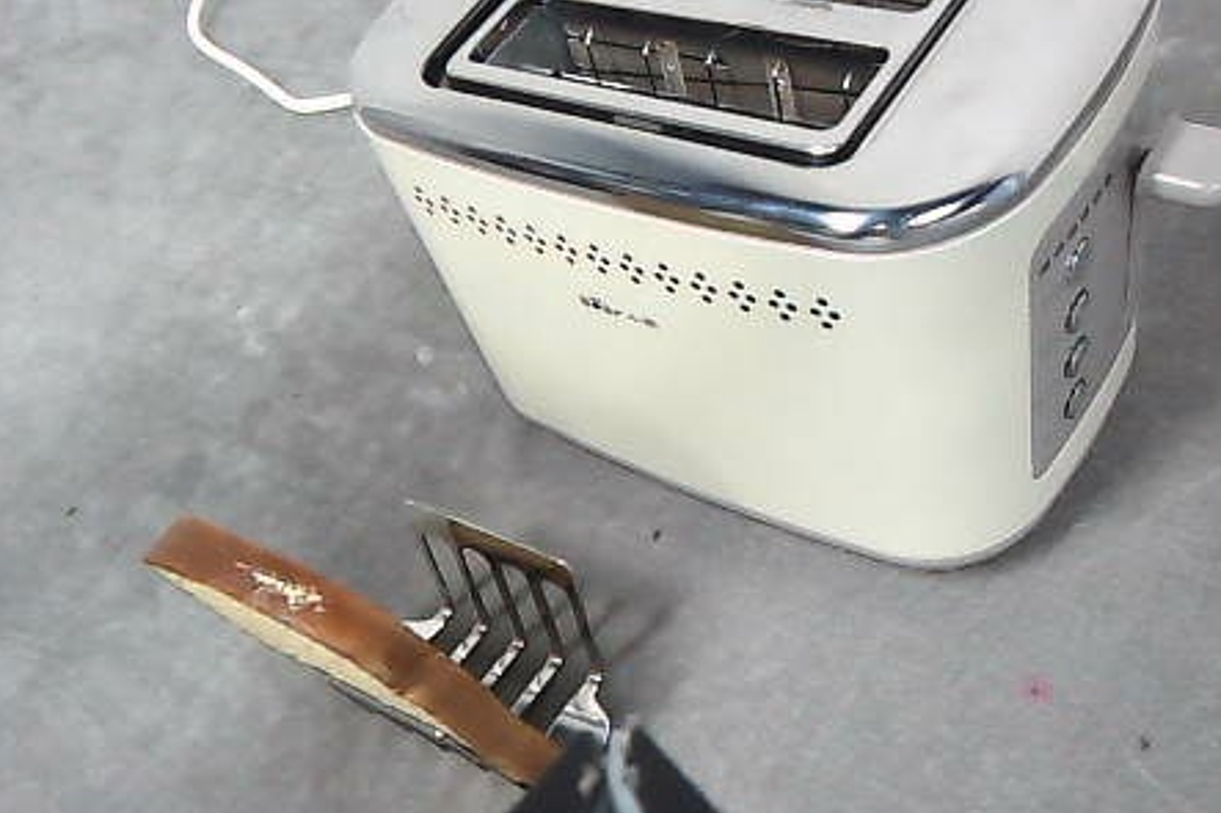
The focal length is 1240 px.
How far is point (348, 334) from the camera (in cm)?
63.9
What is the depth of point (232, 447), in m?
0.614
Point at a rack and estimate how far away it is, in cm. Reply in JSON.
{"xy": [511, 613], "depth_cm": 49.5}
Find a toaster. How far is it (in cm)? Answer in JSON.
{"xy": [784, 279], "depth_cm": 35.3}
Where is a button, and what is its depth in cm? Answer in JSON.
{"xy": [1197, 158], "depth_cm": 36.7}
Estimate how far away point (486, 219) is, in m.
0.420
